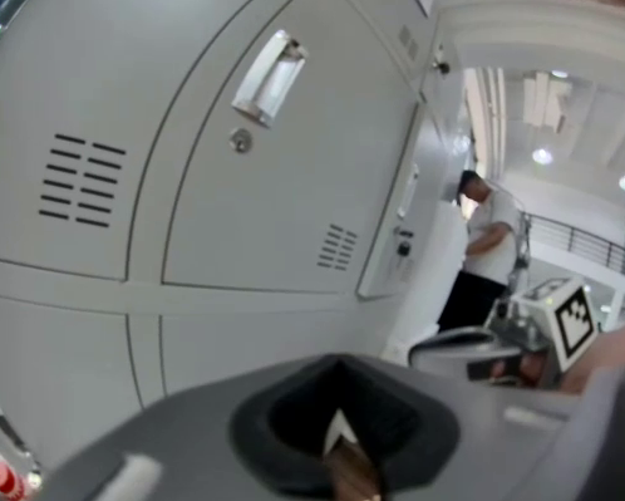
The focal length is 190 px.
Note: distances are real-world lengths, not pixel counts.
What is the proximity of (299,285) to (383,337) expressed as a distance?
0.41 metres

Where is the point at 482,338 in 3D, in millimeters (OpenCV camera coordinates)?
(178, 92, 140)

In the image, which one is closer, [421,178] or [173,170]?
[173,170]

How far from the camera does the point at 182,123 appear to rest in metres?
0.12

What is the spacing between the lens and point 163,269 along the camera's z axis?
0.15 metres

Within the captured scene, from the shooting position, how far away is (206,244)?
0.546 feet

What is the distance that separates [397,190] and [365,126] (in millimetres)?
131

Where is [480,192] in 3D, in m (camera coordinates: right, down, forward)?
(1.107, -0.413, 0.957)

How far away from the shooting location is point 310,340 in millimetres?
296

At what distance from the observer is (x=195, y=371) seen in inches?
7.12

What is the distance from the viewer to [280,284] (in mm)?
231

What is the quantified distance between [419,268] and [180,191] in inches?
25.25

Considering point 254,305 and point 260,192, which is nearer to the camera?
point 260,192

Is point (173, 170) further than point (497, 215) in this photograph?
No

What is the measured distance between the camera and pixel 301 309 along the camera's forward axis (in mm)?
264

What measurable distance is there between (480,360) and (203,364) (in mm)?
284

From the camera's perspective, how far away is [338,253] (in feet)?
0.92

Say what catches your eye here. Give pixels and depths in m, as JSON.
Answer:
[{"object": "white shirt", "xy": [493, 261], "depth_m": 0.872}]
